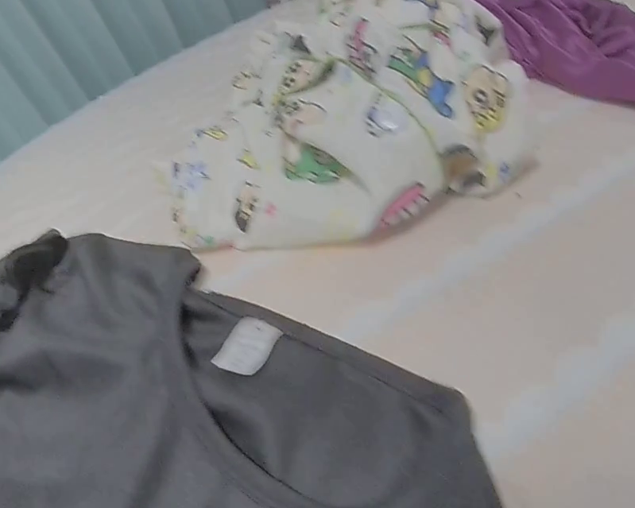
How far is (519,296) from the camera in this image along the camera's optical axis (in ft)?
0.624

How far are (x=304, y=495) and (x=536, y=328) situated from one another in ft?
0.389

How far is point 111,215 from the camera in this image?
36.7cm

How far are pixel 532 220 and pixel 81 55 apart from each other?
1516 millimetres

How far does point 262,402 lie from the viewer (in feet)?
0.539

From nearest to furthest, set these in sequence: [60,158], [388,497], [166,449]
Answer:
1. [388,497]
2. [166,449]
3. [60,158]

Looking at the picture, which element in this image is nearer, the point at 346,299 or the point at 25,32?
the point at 346,299

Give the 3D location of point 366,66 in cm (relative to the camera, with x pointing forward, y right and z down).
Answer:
(25.3, 3.3, -11.0)

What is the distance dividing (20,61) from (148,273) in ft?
4.680

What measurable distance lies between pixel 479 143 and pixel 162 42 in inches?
58.02

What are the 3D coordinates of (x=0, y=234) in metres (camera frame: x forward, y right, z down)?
(0.456, -0.413, -0.052)

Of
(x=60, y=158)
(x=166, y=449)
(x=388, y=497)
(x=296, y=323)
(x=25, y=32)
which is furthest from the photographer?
(x=25, y=32)

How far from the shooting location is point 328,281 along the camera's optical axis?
0.222m

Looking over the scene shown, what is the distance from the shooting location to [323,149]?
9.54 inches

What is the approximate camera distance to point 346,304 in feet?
0.677

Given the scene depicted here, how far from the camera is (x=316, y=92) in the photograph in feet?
0.949

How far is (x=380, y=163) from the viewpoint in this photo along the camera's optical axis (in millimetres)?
221

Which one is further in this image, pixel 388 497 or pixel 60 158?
pixel 60 158

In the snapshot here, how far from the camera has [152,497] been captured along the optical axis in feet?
0.440

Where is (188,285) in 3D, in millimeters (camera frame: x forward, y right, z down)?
(228, -72, 16)

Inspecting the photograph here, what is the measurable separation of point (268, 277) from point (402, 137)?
0.331ft

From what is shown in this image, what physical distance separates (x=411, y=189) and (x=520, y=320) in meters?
0.083

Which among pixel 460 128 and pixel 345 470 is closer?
pixel 345 470
